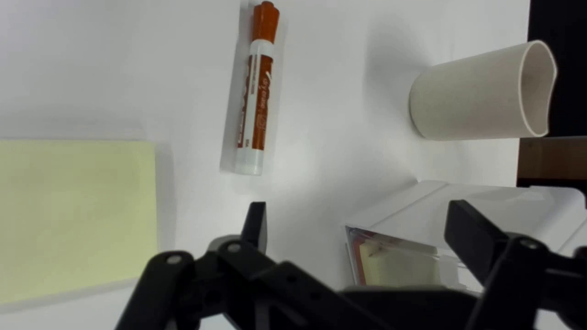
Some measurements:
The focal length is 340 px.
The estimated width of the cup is 0.074 metres.
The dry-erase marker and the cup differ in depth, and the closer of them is the dry-erase marker.
